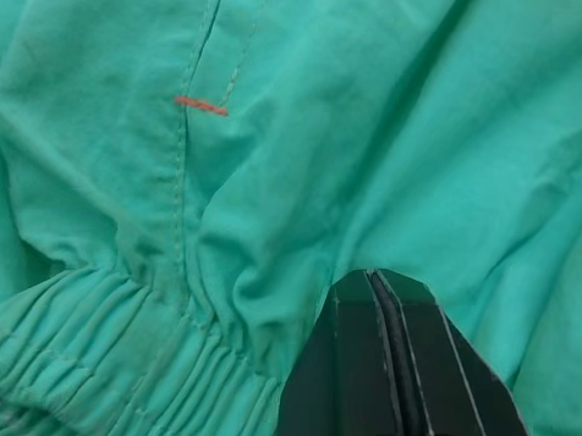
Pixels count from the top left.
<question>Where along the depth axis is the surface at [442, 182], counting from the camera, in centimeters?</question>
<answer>9.4 cm, roughly.</answer>
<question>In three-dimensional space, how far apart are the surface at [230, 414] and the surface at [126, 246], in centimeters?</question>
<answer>Just about 3.7 cm.</answer>
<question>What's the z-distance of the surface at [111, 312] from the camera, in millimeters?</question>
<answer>Around 86 mm.</answer>
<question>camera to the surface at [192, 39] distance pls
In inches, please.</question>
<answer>Close to 3.7 in.</answer>
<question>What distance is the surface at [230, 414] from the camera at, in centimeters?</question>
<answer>8.2 cm.</answer>
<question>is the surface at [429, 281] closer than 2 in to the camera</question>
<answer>no</answer>
